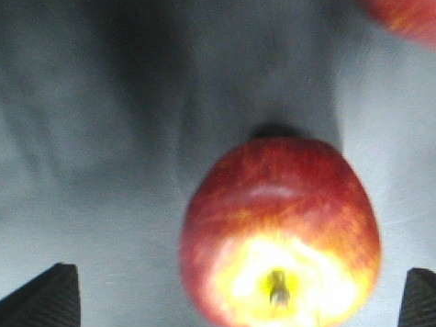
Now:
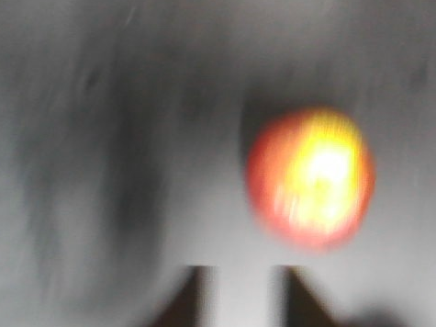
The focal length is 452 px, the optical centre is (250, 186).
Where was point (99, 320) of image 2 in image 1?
[123, 176]
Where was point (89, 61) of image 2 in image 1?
out of view
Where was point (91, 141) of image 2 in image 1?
out of view
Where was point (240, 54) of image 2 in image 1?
out of view
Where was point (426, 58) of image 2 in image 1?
out of view
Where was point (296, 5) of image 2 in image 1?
out of view
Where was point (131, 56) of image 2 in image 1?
out of view
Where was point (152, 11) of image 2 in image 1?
out of view
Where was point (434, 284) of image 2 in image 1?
out of view
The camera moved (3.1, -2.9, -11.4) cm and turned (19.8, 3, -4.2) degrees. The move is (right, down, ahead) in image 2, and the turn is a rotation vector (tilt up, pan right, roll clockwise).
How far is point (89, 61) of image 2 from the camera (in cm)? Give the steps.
Same point in image 1: out of view, so can't triangulate
Estimated depth ≈ 25.9 cm
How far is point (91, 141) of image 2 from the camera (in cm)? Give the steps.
Same point in image 1: out of view, so can't triangulate
Estimated depth ≈ 26.5 cm
